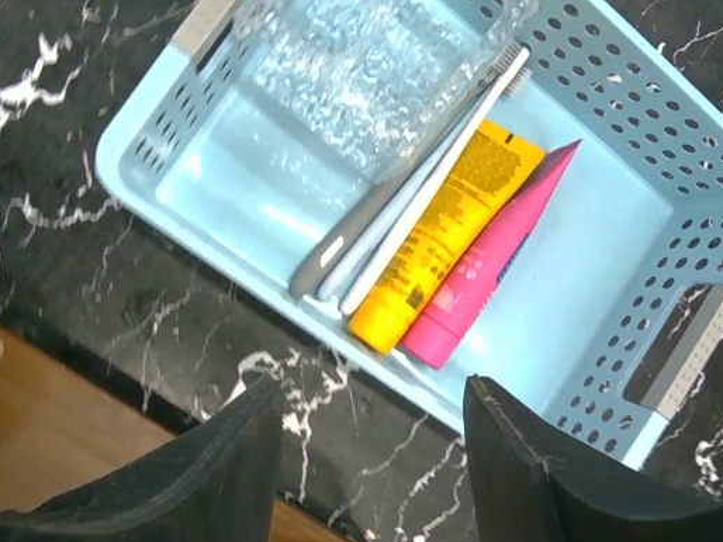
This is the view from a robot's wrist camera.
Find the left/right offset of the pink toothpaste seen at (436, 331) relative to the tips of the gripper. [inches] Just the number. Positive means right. +1.6
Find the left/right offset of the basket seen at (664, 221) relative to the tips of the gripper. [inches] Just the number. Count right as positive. +7.7
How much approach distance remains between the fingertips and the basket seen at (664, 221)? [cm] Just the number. 21.6
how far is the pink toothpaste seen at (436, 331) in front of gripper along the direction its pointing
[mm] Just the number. 126
